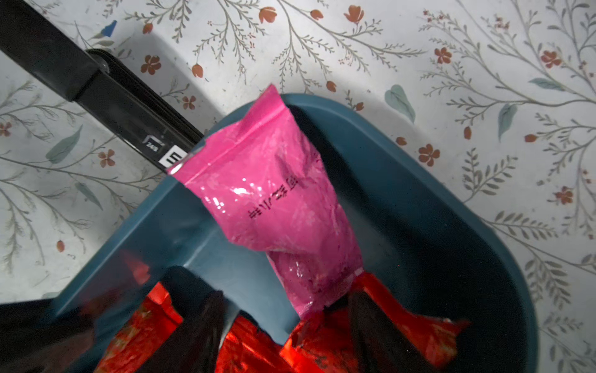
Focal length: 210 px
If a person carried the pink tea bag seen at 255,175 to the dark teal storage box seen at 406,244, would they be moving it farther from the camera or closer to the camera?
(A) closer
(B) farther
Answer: B
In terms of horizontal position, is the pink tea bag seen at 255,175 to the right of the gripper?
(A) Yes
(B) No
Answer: B
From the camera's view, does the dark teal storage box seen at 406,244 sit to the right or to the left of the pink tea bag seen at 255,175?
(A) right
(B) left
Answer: A
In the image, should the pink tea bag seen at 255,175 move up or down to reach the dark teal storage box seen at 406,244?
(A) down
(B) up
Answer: A
